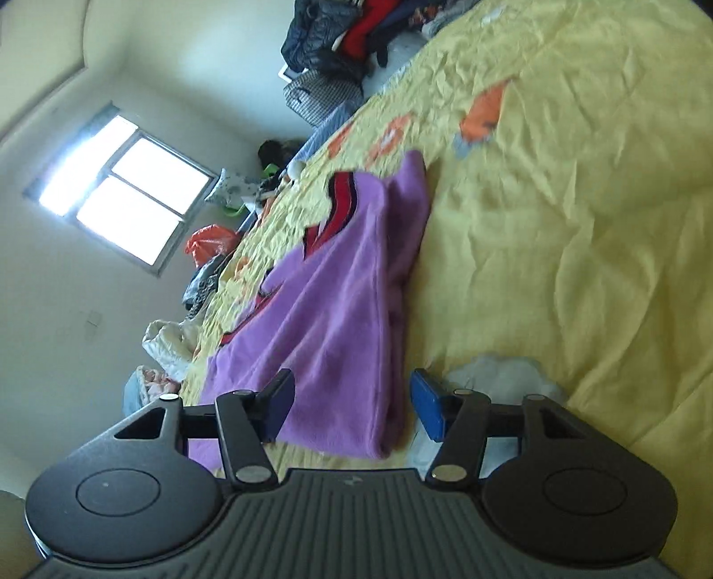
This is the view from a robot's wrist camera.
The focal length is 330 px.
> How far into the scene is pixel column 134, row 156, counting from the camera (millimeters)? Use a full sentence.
Relative to the camera, pixel column 134, row 156 sits at a depth of 2295 millimeters.
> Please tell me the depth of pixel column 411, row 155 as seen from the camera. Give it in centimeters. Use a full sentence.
From the viewpoint of this photo, pixel column 411, row 155 is 25.1 centimeters away.
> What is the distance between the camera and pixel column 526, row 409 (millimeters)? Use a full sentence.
The depth of pixel column 526, row 409 is 78 millimeters.
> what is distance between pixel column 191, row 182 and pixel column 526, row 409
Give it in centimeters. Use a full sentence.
The 3D distance between pixel column 191, row 182 and pixel column 526, row 409 comes to 309.1 centimeters.
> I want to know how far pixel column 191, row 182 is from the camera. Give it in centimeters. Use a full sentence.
The distance between the lens and pixel column 191, row 182 is 257.4 centimeters.
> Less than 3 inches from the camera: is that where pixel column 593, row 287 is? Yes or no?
No.
